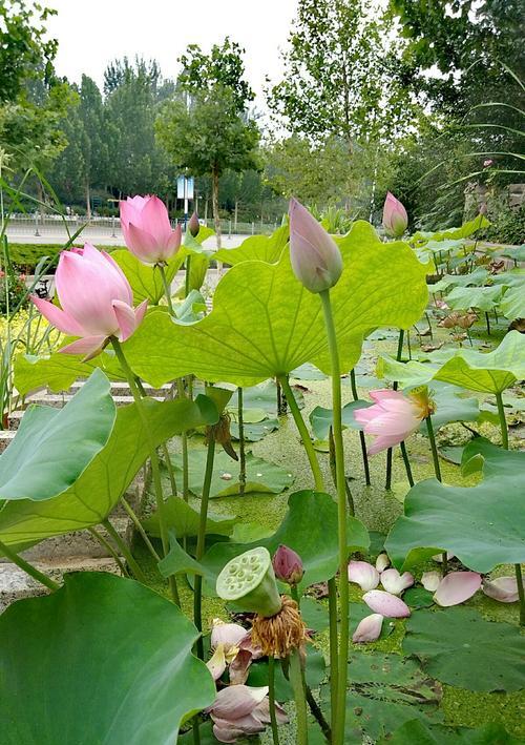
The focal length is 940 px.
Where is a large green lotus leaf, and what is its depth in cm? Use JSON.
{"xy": [284, 317], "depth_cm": 127.6}
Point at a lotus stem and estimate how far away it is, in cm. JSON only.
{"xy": [151, 456], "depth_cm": 117.7}
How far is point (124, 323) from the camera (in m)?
1.13
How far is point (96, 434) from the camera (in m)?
1.02
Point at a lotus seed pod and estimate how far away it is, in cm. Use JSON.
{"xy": [250, 583], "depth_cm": 89.4}
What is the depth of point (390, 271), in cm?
125.9
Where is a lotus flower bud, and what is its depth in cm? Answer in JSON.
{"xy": [312, 251], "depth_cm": 99.4}
